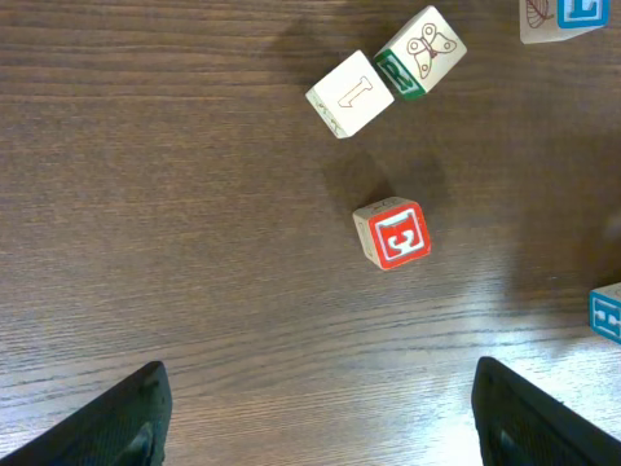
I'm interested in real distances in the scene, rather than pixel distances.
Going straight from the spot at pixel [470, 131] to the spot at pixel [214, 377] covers 21.3 centimetres.
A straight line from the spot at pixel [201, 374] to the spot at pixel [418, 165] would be 18.0 centimetres long.
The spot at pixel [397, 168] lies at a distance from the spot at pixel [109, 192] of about 16.1 centimetres.
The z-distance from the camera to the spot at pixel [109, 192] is 22.6 centimetres.
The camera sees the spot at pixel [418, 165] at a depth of 24.9 centimetres.
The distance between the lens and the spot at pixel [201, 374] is 25.1 centimetres.
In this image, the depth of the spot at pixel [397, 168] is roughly 24.7 centimetres.
